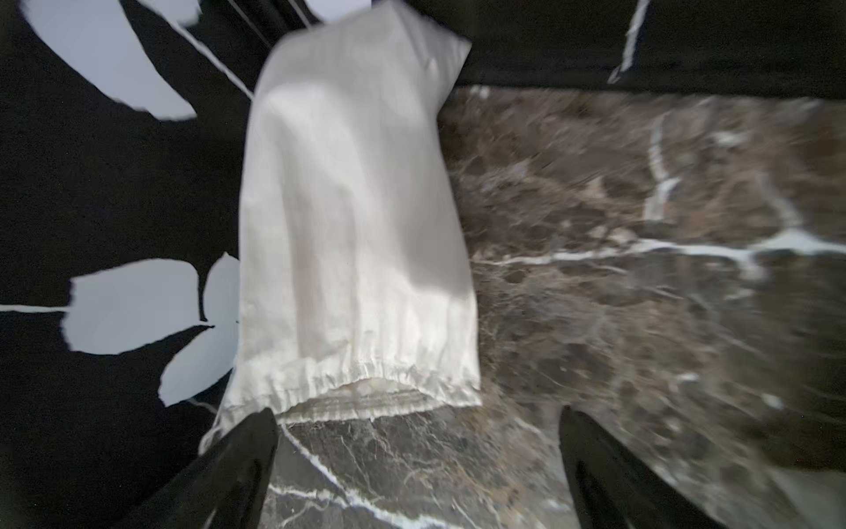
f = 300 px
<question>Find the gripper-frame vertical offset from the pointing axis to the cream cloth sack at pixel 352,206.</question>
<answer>2.7 centimeters up</answer>
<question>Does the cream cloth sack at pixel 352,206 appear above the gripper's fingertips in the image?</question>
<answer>yes</answer>
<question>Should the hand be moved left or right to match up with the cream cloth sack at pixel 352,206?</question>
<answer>left</answer>
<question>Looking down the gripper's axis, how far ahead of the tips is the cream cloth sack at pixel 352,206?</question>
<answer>about 12.9 centimeters</answer>
